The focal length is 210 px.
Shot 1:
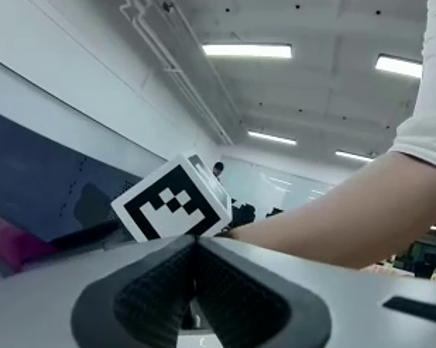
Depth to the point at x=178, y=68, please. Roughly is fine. about 10 feet
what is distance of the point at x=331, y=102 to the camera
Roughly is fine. about 13 feet
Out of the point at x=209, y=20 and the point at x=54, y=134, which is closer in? the point at x=54, y=134
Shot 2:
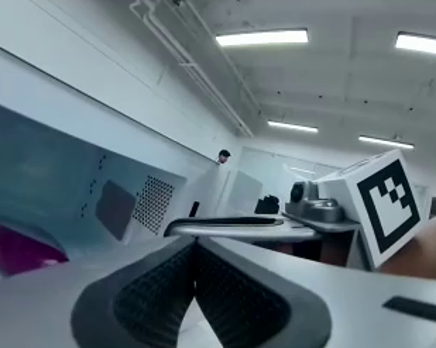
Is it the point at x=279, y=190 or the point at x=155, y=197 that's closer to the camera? the point at x=155, y=197
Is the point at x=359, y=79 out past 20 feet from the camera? no
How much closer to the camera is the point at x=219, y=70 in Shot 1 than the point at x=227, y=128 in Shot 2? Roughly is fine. 5 feet
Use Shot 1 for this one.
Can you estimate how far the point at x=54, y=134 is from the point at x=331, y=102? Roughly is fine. about 16 feet
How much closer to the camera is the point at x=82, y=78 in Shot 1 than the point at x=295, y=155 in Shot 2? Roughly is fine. 11 feet
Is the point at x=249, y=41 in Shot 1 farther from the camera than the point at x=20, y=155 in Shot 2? yes
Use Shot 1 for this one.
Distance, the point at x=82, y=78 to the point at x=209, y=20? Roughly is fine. about 7 feet
